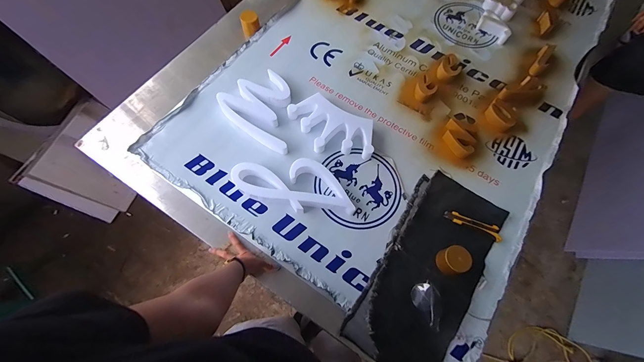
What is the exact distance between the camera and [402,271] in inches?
27.56

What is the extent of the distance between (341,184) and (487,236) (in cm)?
41.3

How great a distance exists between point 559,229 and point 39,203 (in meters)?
2.790

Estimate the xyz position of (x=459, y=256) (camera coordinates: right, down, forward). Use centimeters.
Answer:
(32.7, 17.9, 65.9)

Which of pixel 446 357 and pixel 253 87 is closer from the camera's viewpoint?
pixel 446 357

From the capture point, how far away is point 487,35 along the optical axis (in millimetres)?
1041

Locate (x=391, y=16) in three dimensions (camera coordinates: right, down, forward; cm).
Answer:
(26.7, -62.9, 105.9)

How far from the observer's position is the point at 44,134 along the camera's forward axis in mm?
1332

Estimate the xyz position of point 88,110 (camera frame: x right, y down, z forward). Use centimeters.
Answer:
(-118.6, -36.1, 141.1)

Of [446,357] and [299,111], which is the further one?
[299,111]

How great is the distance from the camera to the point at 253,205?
0.761 meters

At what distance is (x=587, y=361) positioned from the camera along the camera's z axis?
131.9 centimetres

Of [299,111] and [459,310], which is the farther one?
[299,111]

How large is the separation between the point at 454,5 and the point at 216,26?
0.933m

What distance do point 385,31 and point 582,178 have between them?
1560 mm

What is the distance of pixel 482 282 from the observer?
2.267ft

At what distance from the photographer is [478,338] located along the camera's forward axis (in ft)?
2.124

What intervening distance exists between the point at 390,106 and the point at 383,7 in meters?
0.453

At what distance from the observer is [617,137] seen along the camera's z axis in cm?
165.5

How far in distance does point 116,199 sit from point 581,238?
2.595m

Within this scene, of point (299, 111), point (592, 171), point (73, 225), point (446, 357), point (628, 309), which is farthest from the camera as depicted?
point (592, 171)

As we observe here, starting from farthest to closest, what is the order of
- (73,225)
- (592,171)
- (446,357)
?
(592,171) → (73,225) → (446,357)

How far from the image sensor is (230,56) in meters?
0.967
